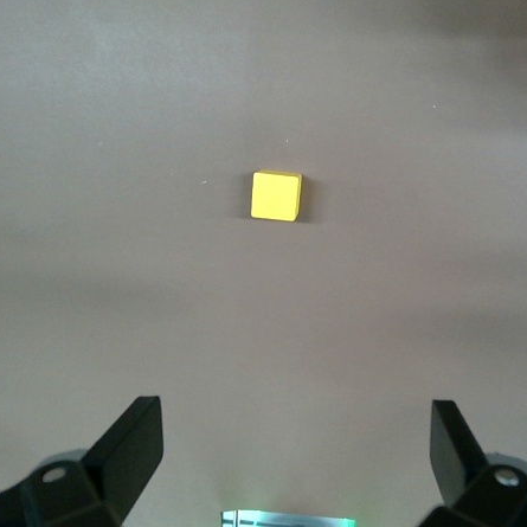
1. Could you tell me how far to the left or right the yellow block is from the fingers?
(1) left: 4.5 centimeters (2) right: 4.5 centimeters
1
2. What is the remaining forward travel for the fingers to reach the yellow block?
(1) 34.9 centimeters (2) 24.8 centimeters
1
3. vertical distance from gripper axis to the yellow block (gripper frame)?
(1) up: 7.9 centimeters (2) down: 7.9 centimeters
1
